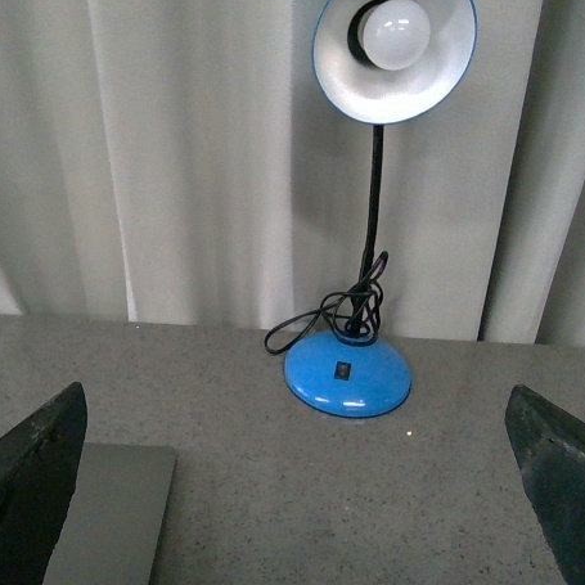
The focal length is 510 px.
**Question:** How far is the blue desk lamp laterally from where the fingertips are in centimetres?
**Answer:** Just about 9.8 cm right.

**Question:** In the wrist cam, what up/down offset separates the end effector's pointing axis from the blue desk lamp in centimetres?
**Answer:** Nudge it 3.8 cm up.

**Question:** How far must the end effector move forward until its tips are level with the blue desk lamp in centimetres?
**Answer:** The blue desk lamp is 32.9 cm ahead.

